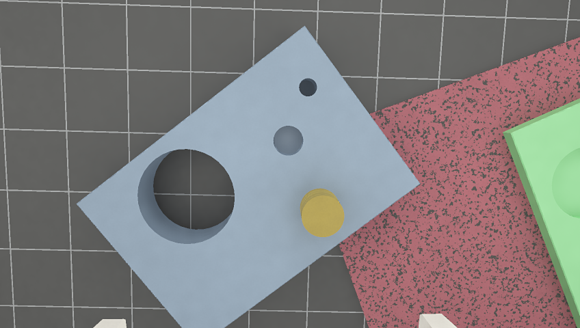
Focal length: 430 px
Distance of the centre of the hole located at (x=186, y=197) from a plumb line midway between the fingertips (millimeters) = 51
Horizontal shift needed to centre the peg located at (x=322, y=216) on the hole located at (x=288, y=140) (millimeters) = 36
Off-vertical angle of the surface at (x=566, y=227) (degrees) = 90
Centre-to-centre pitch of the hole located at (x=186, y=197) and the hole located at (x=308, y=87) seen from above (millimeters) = 77
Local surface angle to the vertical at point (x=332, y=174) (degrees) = 90
